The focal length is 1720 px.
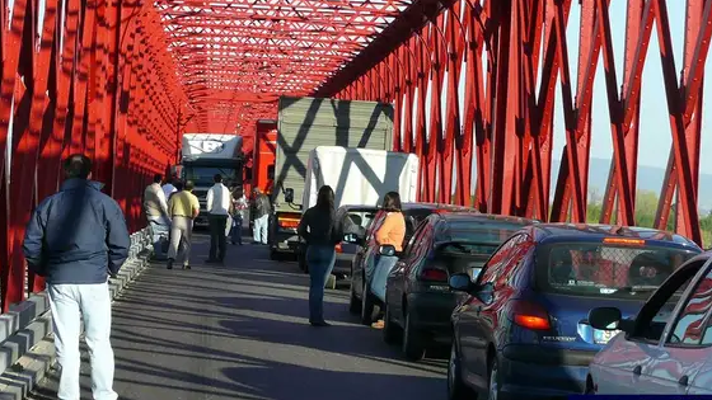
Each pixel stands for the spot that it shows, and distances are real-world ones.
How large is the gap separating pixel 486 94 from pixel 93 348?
90.7 ft

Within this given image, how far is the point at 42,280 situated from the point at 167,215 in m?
11.5

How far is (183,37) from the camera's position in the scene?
5793cm

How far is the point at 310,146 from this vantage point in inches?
1528

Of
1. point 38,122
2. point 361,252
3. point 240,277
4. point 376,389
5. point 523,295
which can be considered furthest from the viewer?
point 240,277

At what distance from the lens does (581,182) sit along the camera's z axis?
23747 mm

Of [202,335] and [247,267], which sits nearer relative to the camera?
[202,335]

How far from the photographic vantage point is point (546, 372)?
34.6 ft

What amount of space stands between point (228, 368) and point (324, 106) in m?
24.7

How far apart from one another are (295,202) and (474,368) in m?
26.8

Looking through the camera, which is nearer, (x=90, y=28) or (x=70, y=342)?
(x=70, y=342)

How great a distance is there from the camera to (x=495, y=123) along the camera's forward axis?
29.4 meters

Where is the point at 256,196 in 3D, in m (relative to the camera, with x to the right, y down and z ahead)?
(-2.65, -0.10, 45.62)

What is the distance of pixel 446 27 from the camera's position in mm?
41803

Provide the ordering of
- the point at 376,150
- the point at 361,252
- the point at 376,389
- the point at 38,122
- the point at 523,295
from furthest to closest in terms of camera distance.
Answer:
the point at 376,150, the point at 361,252, the point at 38,122, the point at 376,389, the point at 523,295

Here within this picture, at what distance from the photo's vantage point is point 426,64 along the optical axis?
49204 mm

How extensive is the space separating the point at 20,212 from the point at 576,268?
22.5ft

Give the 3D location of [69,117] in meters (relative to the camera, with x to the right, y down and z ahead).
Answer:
(-3.63, -1.05, 21.75)

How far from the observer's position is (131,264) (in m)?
26.8

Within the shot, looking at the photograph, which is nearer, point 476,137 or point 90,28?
point 90,28

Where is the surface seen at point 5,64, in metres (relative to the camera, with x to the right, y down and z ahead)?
(-2.87, -1.11, 14.06)

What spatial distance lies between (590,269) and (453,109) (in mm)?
29093

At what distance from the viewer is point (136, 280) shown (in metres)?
27.5
